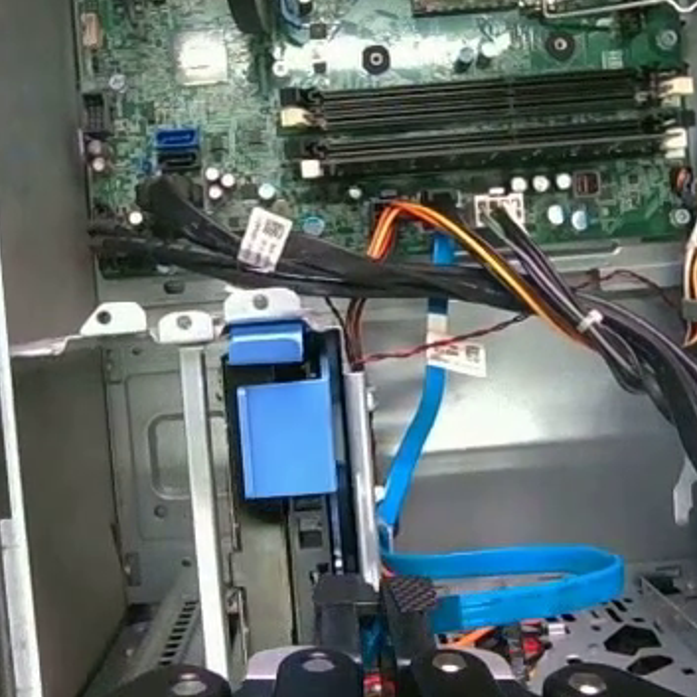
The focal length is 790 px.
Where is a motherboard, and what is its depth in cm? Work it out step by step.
Location: (326, 30)
Edges: (77, 38), (682, 38)
Apparent size = 682 − 77 = 605 px
Real size ≈ 24.5 cm
Distance from the camera = focal length × real size ÷ apparent size = 790 × 24.5 ÷ 605 = 32.0 cm
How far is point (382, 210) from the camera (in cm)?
29.2
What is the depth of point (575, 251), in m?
0.33
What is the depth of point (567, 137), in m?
0.31
